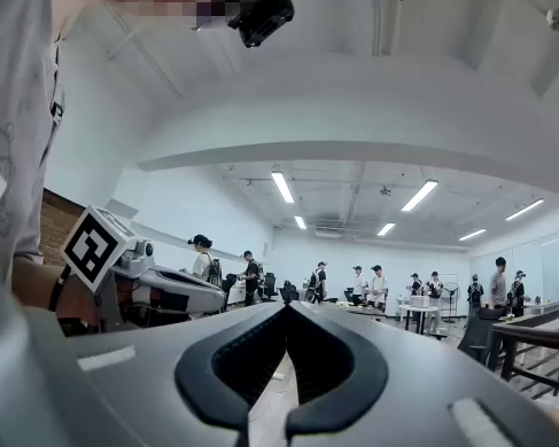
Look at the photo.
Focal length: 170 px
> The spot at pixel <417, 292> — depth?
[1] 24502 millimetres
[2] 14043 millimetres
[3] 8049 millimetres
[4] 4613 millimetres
[4] 4613 millimetres
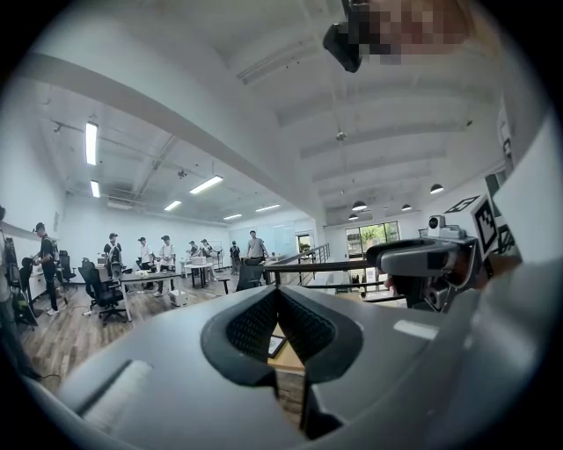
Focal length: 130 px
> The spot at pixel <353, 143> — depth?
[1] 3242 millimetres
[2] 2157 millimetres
[1] 3242 millimetres
